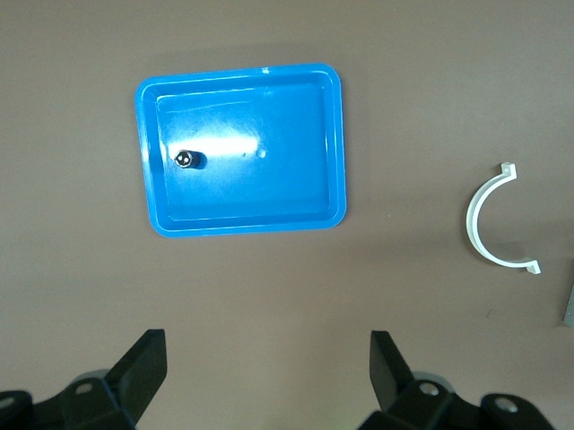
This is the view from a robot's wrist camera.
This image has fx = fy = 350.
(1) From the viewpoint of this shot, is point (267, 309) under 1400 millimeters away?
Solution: yep
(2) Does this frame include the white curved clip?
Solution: yep
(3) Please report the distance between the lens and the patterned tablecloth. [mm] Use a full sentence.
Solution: I can't answer that: there isn't a patterned tablecloth in the photo.
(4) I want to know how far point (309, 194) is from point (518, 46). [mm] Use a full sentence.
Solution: Point (309, 194) and point (518, 46) sit about 413 millimeters from each other.
